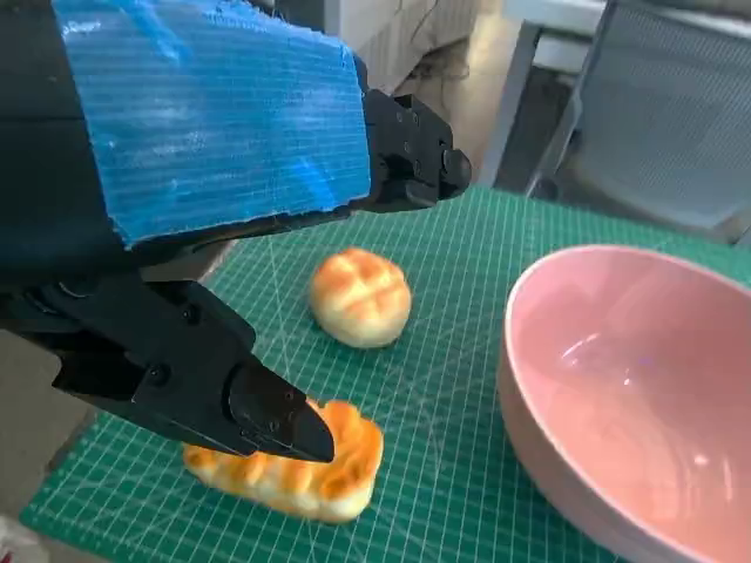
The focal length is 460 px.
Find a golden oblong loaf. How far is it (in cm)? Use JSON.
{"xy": [332, 492], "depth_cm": 23.2}
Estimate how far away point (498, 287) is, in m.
0.403
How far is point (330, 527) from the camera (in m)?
0.252
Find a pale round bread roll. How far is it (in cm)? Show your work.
Position in the image: (360, 298)
Endpoints: (313, 280), (407, 318)
Apparent span = sqrt((407 - 313)**2 + (318 - 280)**2) = 101 px
True span ~ 7.4 cm
Distance = focal length * true span / apparent span = 460 * 7.4 / 101 = 33.7 cm
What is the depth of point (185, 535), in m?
0.242
